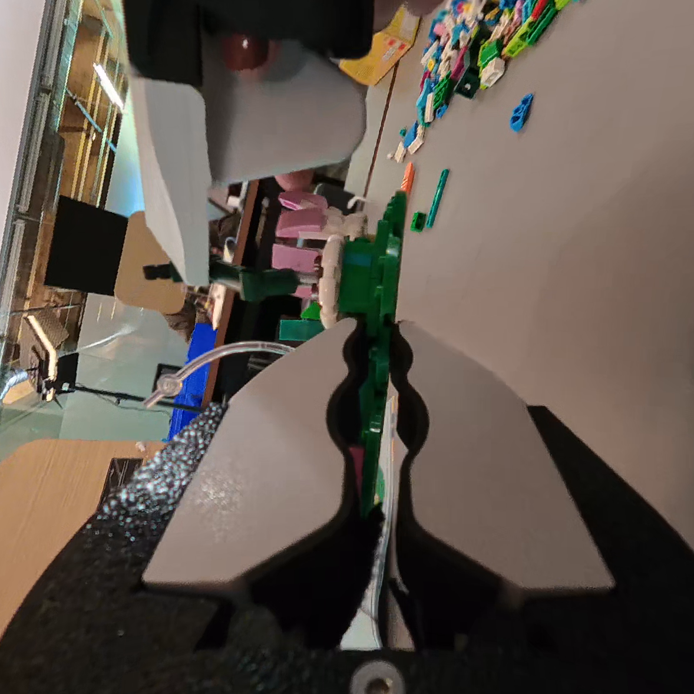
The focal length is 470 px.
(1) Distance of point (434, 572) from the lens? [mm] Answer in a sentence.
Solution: Along the camera's viewing axis, point (434, 572) is 68 millimeters out.
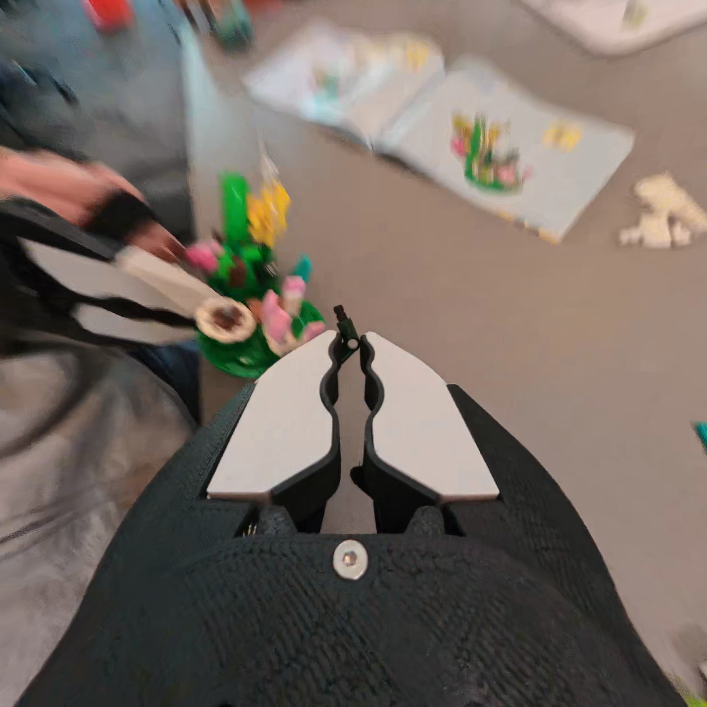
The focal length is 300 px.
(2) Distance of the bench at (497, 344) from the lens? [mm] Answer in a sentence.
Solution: Along the camera's viewing axis, the bench at (497, 344) is 213 millimeters out.
